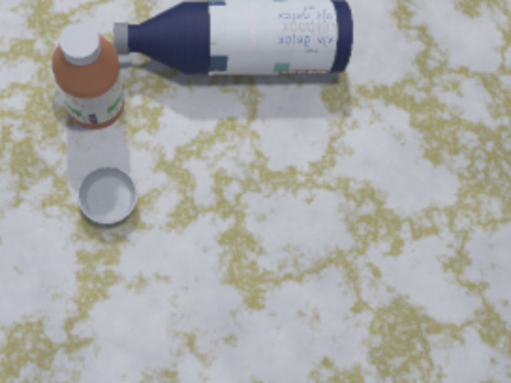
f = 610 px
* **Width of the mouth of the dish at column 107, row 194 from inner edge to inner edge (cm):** 5 centimeters
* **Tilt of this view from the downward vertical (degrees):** 17°
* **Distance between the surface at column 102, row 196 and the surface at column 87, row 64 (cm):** 13 centimeters
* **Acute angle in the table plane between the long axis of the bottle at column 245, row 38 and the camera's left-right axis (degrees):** 4°
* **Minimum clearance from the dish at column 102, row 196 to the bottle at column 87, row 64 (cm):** 4 centimeters
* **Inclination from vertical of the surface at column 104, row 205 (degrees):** 89°
